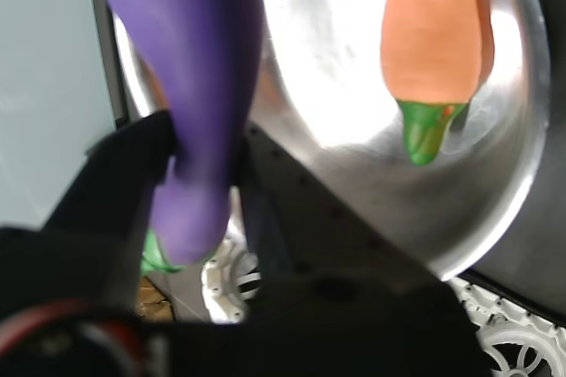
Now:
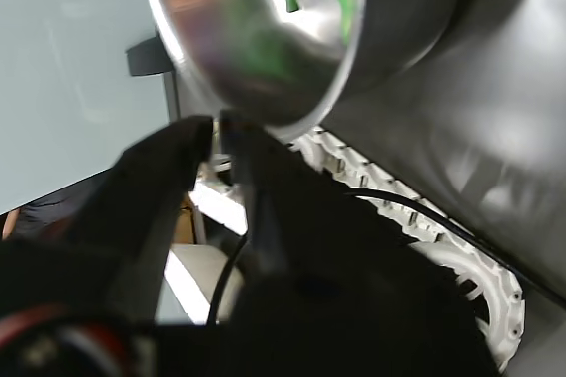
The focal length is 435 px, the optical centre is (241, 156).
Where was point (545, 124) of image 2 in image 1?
out of view
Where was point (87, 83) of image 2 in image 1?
[48, 192]
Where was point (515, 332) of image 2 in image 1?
out of view
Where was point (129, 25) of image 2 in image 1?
[86, 121]
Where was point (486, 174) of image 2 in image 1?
[541, 253]
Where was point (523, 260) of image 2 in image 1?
out of view
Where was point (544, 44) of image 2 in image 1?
out of view
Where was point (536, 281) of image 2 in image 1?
out of view
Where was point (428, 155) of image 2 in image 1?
hidden
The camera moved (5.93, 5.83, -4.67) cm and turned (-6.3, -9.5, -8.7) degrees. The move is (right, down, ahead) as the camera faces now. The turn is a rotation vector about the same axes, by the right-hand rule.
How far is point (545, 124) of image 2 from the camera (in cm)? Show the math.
Match in image 1: out of view, so can't triangulate
Estimated depth ≈ 17.6 cm
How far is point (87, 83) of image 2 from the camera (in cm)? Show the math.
Match in image 1: (48, 192)
Lens distortion: too large to triangulate
Estimated depth ≈ 53.4 cm
